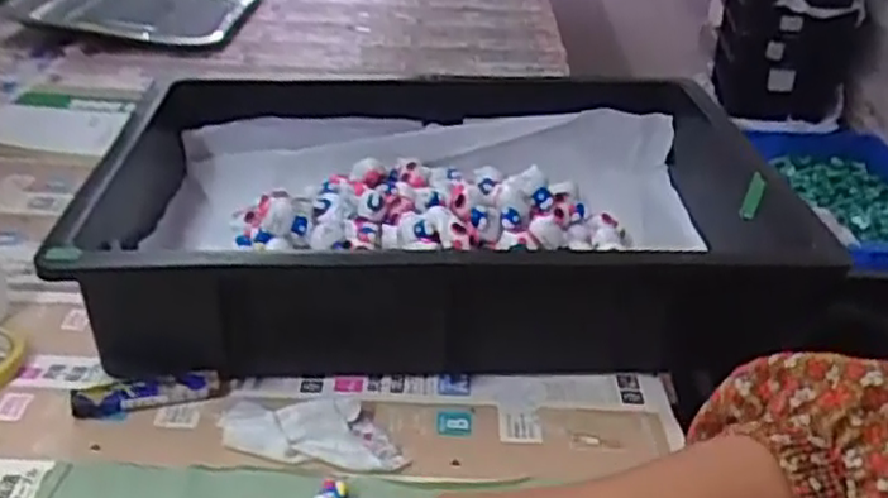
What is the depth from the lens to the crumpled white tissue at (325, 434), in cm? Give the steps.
Edges: (222, 438), (410, 462)
True span across the view: about 10.1 cm
Span in the image = sqrt((410 - 222)^2 + (462 - 438)^2) = 190 px
Focal length: about 890 px
Distance from the camera = focal length * true span / span in the image = 890 * 10.1 / 190 = 47.3 cm
